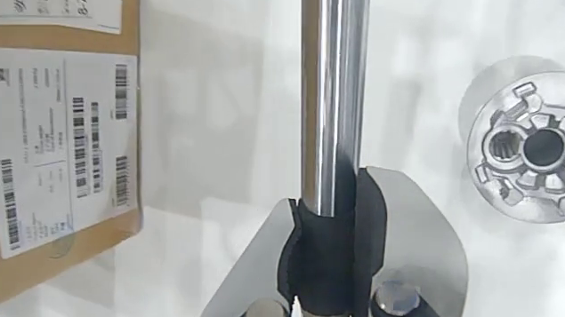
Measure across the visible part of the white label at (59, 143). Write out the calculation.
Real size ≈ 10.2 cm
Endpoints: (58, 50), (61, 236)
Apparent size = √((61 − 58)² + (236 − 50)²) = 186 px
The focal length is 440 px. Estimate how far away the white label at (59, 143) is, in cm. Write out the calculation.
Depth = focal length × real size / apparent size = 440 × 10.2 / 186 = 24.1 cm
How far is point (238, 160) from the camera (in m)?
0.272
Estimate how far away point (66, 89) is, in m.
0.225
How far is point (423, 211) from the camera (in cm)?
10.3
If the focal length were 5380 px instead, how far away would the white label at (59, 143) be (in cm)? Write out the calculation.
Depth = focal length × real size / apparent size = 5380 × 10.2 / 186 = 295.0 cm
